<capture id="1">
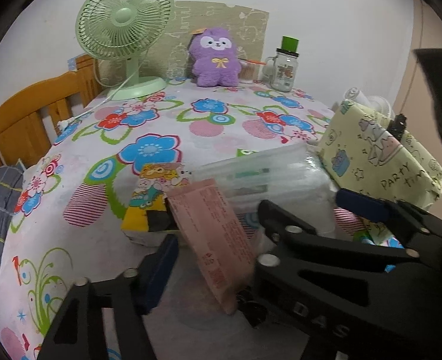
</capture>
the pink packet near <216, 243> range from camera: 11.1 cm.
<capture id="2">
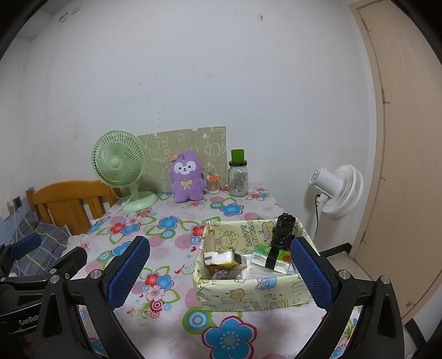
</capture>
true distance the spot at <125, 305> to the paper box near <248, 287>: 24.8 cm.
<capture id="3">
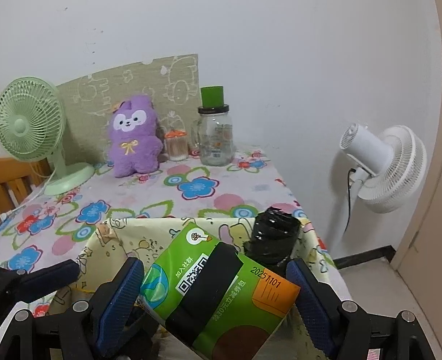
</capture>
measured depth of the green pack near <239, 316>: 8.4 cm.
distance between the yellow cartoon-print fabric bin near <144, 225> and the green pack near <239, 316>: 13.4 cm.
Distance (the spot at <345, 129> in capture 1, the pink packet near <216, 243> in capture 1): 19.2 cm.
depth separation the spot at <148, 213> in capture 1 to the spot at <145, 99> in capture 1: 24.3 cm.
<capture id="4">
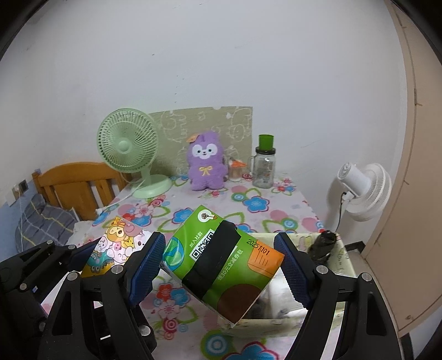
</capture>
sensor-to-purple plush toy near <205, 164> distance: 58.6 cm.
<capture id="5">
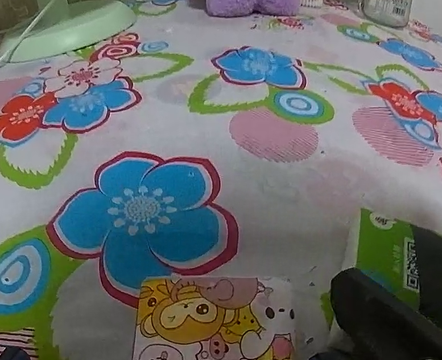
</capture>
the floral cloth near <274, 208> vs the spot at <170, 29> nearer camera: The floral cloth near <274, 208>.
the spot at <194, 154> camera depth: 19.3 cm.
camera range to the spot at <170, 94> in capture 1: 39.3 cm.
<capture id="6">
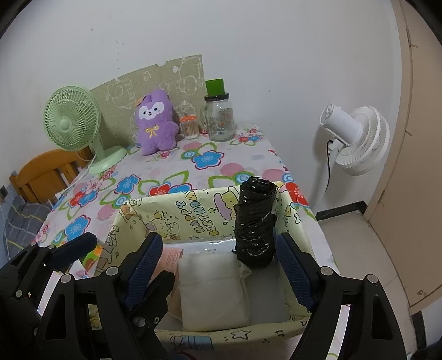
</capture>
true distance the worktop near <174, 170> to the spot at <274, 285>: 34.8 cm.
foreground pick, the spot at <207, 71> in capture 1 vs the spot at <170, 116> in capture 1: The spot at <170, 116> in capture 1.
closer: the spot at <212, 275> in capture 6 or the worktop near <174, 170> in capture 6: The spot at <212, 275> in capture 6.
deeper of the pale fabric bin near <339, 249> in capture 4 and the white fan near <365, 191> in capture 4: The white fan.
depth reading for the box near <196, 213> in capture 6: 20.4 cm.
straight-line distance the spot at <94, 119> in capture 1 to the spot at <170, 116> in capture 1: 17.3 cm.
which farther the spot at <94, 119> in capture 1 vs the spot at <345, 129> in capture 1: The spot at <94, 119> in capture 1.
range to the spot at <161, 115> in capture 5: 22.2 cm.
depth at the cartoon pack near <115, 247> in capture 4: 11.0 cm.
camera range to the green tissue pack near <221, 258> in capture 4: 9.8 cm.
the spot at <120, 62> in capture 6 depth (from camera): 45.5 cm.
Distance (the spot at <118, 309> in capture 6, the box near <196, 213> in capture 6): 16.0 cm.
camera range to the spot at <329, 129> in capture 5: 21.6 cm.
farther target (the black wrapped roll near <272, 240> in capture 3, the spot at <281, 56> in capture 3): The spot at <281, 56> in capture 3.
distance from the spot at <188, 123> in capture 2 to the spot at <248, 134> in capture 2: 27.5 cm.
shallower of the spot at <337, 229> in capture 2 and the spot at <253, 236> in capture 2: The spot at <253, 236> in capture 2.
